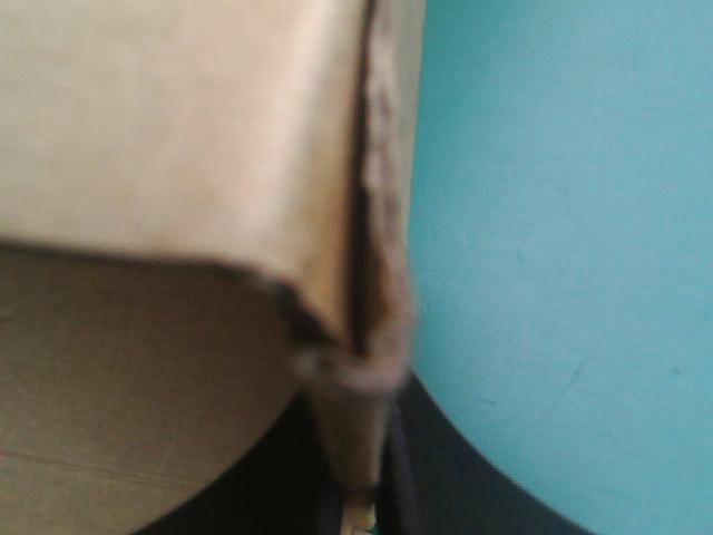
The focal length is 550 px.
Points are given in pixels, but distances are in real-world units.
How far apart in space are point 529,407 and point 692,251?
3.66 inches

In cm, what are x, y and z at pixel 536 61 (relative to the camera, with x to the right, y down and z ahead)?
(8.8, -8.8, 27.1)

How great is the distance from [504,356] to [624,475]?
2.34 inches

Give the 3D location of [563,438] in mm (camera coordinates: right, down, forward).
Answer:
(80, 76, 214)

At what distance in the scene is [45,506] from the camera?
184 millimetres

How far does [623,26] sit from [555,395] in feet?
0.588

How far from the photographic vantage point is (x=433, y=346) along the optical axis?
0.233 meters

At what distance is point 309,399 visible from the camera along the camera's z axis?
9.5cm

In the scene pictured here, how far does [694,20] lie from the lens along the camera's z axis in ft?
0.860

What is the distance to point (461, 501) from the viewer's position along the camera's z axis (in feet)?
0.218

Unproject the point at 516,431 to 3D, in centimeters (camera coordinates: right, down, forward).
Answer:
(6.3, 7.5, 21.7)

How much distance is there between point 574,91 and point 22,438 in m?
0.266

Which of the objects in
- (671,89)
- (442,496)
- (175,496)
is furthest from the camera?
(671,89)

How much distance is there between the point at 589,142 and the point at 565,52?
50 millimetres

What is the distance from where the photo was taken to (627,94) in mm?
256

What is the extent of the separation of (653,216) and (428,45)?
5.37 inches

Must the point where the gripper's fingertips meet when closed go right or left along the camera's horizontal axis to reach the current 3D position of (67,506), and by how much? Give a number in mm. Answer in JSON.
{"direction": "left", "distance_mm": 97}

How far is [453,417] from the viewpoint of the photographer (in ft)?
0.731

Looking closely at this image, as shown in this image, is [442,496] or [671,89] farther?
[671,89]

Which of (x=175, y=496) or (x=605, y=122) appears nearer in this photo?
(x=175, y=496)

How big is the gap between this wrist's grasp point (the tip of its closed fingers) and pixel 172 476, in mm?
101

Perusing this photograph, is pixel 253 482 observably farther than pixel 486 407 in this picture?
No

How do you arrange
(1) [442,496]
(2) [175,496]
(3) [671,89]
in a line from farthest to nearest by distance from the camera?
(3) [671,89] → (2) [175,496] → (1) [442,496]

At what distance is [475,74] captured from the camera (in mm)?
275

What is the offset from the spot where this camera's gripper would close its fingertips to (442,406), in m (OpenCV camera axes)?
(0.034, 0.035, 0.103)

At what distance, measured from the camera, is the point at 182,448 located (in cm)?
18.8

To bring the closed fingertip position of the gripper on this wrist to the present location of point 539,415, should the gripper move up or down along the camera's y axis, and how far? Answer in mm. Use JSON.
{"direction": "down", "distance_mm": 36}
